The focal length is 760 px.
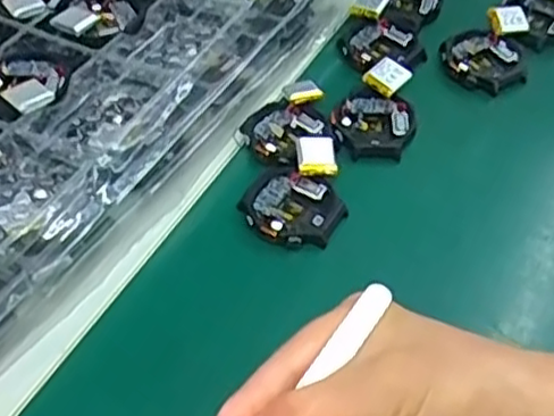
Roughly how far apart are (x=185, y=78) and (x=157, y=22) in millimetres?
68

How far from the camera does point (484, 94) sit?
0.472 meters

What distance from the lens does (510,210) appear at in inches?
16.33

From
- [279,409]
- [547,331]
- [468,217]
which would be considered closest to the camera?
[279,409]

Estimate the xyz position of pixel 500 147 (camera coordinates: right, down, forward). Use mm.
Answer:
(133, -36, 453)

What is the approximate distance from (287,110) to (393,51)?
0.092m

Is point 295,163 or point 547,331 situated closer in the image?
point 547,331

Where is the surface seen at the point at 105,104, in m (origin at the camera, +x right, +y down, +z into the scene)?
(-0.094, -0.057, 0.421)

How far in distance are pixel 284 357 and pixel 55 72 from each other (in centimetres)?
25.4

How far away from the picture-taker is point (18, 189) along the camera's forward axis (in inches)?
15.48

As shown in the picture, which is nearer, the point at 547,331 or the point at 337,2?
the point at 547,331

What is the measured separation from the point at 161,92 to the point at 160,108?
0.034 ft

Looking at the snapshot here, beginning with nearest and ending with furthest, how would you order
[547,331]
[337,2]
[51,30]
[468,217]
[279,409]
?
[279,409] < [547,331] < [468,217] < [51,30] < [337,2]

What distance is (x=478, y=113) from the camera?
466 mm

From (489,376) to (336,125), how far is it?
0.745ft

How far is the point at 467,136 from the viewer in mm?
453

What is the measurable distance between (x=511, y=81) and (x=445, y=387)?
28.6 centimetres

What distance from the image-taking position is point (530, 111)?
472 mm

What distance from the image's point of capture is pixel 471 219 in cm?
41.2

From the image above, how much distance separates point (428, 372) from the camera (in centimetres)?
24.8

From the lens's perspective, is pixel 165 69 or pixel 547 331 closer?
pixel 547 331

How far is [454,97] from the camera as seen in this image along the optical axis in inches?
18.56

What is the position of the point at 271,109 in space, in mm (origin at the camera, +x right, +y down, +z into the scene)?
(-3, -59, 462)
